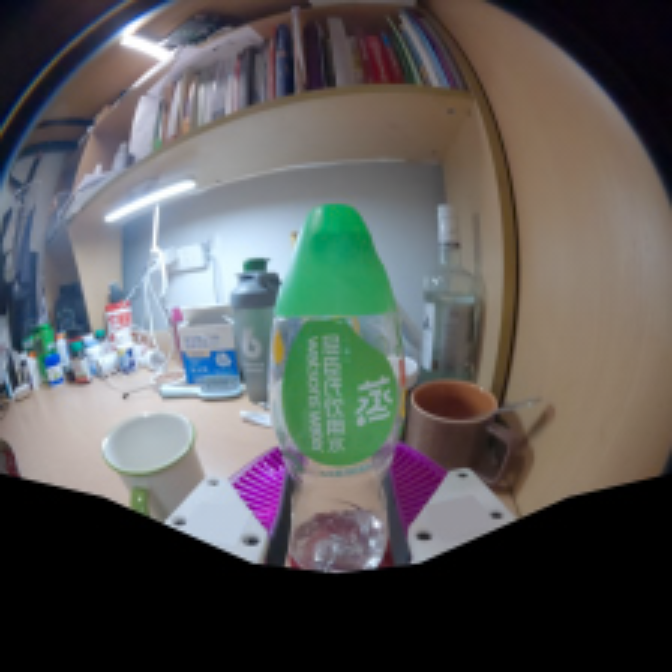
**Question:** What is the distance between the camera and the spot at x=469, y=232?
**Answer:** 0.342 metres

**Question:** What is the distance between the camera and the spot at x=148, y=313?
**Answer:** 0.656 metres

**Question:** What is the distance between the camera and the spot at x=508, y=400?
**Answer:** 0.259 metres

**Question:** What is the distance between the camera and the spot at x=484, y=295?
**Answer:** 0.303 metres

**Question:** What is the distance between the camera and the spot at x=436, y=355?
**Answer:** 0.331 metres

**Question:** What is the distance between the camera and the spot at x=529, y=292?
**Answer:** 0.218 metres

